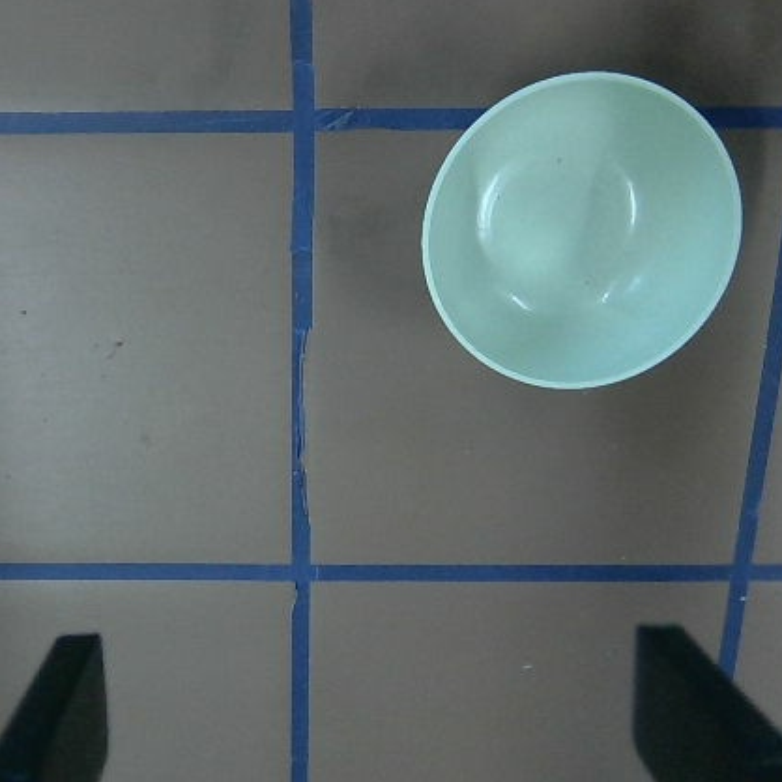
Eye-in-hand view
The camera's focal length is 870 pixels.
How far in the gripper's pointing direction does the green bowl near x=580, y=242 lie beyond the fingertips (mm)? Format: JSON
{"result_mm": 268}

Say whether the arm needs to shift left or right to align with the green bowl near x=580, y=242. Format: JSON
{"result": "right"}

